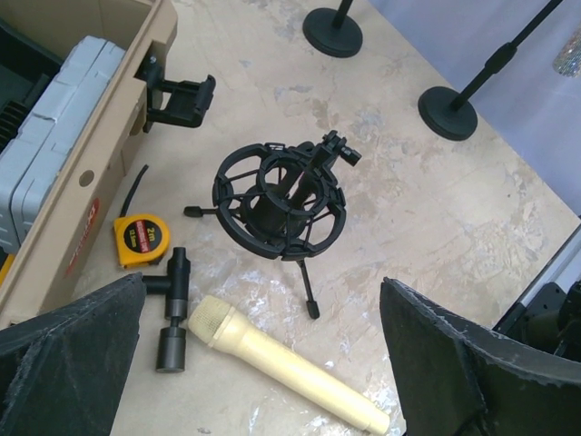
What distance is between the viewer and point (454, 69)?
2.383 ft

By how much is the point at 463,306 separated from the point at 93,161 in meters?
0.475

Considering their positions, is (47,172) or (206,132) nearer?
(47,172)

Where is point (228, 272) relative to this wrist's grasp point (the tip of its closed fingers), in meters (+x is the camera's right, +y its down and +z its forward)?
(-0.062, 0.038, 0.304)

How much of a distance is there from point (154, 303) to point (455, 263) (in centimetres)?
40.2

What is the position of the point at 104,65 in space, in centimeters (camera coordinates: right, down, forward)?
(-17.1, -14.0, 35.4)

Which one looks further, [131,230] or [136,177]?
[136,177]

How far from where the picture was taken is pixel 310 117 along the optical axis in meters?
0.594

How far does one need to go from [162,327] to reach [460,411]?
37.3 cm

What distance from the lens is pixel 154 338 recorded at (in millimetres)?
399

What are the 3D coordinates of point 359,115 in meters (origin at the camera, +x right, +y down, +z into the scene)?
(0.110, -0.163, 0.625)

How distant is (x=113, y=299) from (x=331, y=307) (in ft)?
1.241

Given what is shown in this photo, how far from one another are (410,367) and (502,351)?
37 millimetres

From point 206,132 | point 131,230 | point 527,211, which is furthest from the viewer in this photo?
point 527,211

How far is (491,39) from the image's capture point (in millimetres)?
663

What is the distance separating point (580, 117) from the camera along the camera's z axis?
2.063 ft

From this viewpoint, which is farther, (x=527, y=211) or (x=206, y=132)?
(x=527, y=211)

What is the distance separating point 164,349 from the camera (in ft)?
1.225

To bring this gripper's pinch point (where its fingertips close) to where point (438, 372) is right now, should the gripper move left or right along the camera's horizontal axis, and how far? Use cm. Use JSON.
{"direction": "right", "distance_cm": 4.7}

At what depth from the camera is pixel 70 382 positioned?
0.092 meters

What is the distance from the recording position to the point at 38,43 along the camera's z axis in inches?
16.50

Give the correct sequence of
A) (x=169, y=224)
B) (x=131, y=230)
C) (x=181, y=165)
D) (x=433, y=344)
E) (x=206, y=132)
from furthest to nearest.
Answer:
1. (x=206, y=132)
2. (x=181, y=165)
3. (x=169, y=224)
4. (x=131, y=230)
5. (x=433, y=344)

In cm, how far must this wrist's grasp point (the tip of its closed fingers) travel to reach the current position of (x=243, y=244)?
10.0

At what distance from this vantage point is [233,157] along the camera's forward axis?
0.276m

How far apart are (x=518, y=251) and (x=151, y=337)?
535 mm

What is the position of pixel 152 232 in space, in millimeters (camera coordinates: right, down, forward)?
(-152, 16, 426)

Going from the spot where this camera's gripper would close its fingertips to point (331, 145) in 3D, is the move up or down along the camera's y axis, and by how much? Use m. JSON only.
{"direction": "up", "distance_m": 0.084}
